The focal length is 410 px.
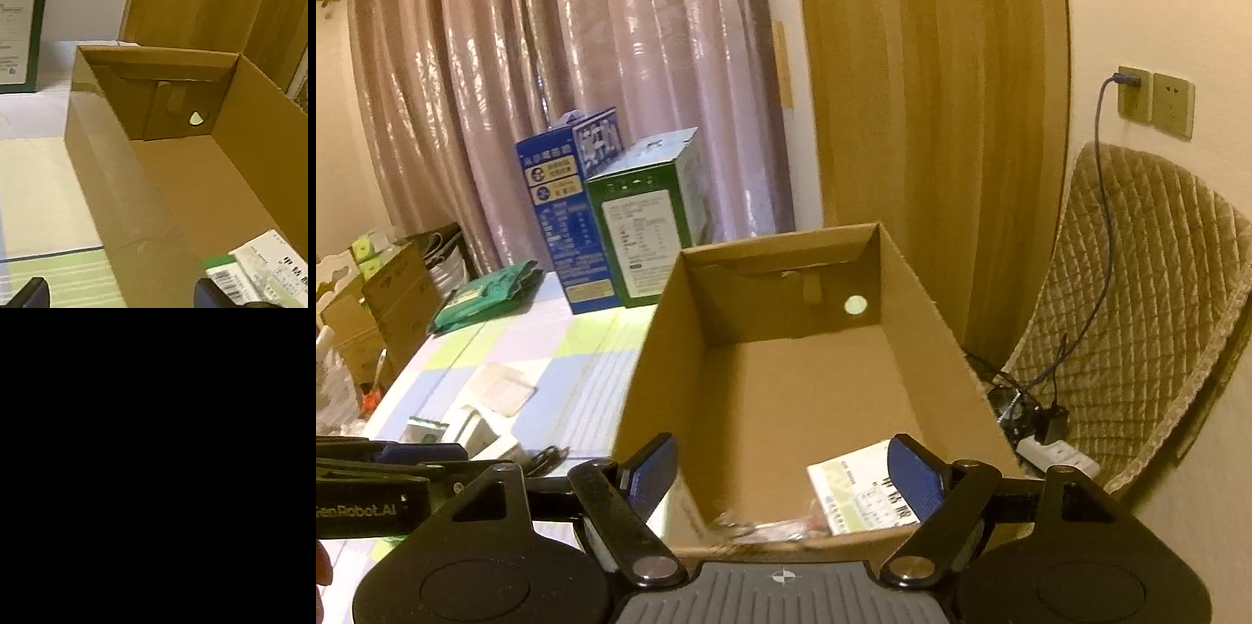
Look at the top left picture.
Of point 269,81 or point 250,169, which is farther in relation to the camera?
point 250,169

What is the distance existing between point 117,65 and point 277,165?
21.0cm

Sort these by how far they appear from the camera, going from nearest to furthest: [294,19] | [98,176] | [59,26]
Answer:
[98,176] → [294,19] → [59,26]

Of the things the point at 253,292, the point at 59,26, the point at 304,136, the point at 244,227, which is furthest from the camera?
the point at 59,26

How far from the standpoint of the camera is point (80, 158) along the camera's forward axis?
0.424m

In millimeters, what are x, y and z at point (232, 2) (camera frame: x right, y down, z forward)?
(165, -316, 806)

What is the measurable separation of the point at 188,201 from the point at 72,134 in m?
0.147

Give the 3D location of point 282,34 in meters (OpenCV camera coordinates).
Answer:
(0.308, -0.290, 0.923)

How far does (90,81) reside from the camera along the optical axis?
0.370 m

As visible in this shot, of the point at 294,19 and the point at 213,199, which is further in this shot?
the point at 294,19

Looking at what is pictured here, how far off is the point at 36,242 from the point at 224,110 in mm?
301

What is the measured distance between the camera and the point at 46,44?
684mm

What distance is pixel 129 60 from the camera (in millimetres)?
439

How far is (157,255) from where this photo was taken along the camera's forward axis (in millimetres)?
266

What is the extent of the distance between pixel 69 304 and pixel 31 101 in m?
0.309

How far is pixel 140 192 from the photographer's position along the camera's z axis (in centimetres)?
28.2

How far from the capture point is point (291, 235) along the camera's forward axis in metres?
0.438

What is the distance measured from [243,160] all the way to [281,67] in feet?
1.880

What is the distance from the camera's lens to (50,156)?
0.462 meters

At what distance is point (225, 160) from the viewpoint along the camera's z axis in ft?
1.753

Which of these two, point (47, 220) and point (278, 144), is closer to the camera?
point (47, 220)

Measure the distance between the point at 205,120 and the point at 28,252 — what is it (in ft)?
0.990

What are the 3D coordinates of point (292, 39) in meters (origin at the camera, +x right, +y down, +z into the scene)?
(0.341, -0.283, 0.947)
